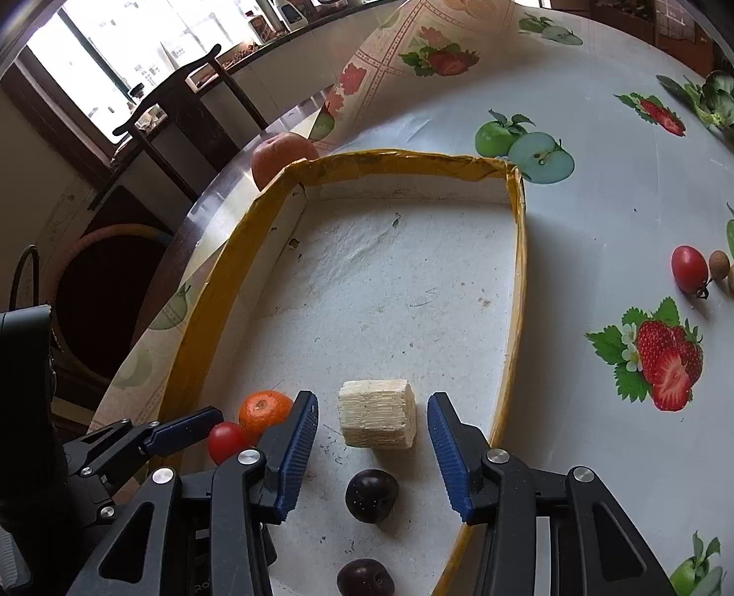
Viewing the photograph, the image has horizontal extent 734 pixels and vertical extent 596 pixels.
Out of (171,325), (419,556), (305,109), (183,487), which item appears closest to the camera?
(183,487)

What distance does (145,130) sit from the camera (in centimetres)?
71.9

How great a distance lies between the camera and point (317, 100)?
1.729 ft

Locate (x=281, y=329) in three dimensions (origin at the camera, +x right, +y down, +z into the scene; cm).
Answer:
(-6.1, 2.2, 21.0)

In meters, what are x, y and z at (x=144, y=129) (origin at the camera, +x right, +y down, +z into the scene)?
(-0.773, -0.610, 0.719)

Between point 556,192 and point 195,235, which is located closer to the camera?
point 556,192

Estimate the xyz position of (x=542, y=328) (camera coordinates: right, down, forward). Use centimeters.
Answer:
(10.0, 1.6, 15.1)

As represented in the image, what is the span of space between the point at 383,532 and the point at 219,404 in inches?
5.75

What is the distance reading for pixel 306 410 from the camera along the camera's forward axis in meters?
0.105

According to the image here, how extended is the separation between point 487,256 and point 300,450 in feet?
0.514

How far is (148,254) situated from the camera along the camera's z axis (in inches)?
38.17

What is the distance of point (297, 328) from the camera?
0.205 m

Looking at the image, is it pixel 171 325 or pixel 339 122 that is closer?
pixel 171 325

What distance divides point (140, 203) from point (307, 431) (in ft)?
3.963

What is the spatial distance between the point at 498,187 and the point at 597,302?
0.101 meters

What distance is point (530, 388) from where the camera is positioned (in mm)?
139

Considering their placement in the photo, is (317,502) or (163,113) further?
(163,113)

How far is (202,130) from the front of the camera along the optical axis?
0.829m

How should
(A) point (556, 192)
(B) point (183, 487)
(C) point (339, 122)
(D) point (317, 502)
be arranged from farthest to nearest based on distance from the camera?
(C) point (339, 122), (A) point (556, 192), (D) point (317, 502), (B) point (183, 487)

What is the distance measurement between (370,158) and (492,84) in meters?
0.182

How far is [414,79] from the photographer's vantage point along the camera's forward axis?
11.34 inches

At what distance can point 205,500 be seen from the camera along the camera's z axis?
0.195 feet

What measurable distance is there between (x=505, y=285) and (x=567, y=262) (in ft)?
0.162
